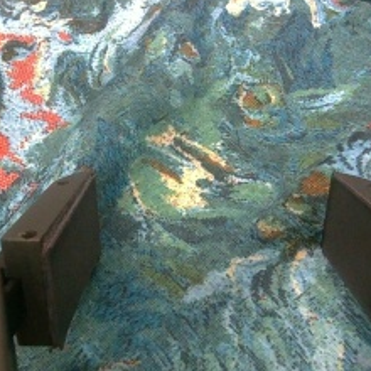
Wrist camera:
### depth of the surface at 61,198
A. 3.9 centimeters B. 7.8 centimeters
B.

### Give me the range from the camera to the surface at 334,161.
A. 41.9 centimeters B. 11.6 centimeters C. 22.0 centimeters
B.

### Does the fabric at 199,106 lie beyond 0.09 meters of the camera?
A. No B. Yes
B.

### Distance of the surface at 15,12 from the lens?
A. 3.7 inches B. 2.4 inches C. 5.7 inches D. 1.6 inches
C.

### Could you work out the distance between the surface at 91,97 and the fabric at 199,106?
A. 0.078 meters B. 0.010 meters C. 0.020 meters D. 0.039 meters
D.

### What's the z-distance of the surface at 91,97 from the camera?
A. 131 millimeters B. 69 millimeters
A.

